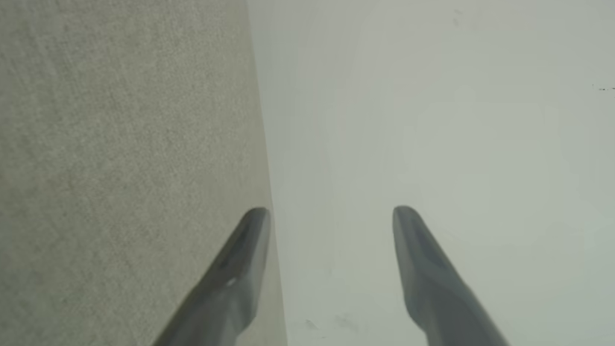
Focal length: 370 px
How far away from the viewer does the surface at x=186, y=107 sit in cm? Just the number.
23.6
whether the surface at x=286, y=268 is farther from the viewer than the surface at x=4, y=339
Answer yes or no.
Yes.
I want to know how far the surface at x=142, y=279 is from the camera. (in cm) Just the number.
19.7
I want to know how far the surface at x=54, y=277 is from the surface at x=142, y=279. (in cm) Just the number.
5.4
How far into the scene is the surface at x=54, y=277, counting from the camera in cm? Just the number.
14.7
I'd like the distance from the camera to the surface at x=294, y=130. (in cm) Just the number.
65.1
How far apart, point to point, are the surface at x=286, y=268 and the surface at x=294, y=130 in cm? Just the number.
35.1
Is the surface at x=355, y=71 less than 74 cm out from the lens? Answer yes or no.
Yes.
